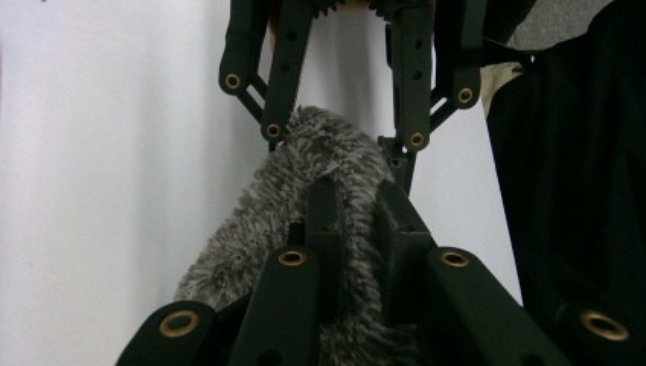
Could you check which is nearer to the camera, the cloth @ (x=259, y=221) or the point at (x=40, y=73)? cloth @ (x=259, y=221)
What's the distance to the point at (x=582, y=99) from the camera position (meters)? 0.270
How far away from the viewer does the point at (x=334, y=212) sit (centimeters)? 8.1
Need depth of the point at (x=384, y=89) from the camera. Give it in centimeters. 20.0
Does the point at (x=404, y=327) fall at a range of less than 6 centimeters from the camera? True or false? false
